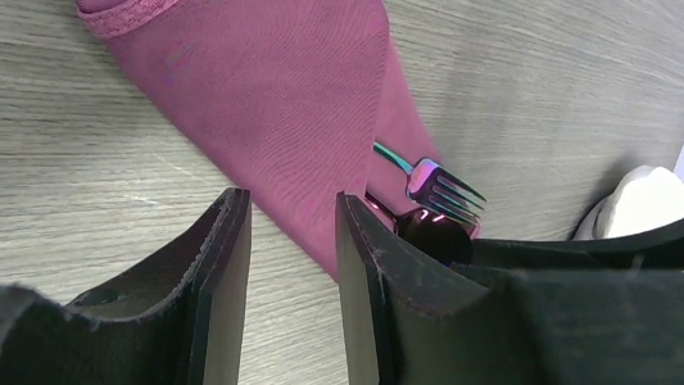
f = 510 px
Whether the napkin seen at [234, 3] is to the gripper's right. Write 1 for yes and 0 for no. 0
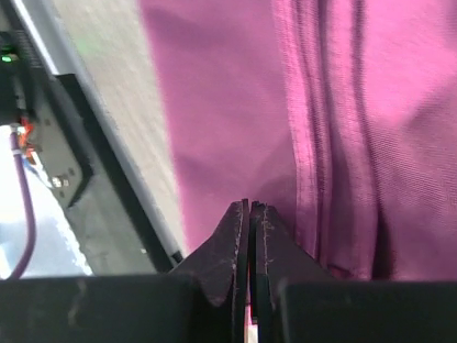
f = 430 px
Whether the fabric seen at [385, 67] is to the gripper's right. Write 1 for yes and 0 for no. 1
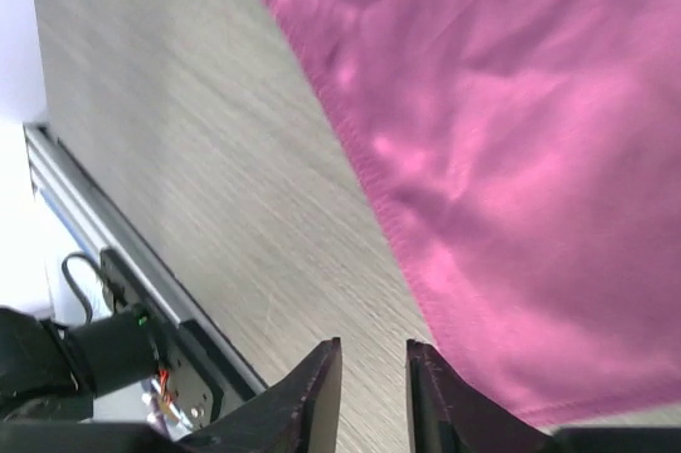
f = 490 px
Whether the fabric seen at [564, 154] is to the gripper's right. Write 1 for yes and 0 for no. 1
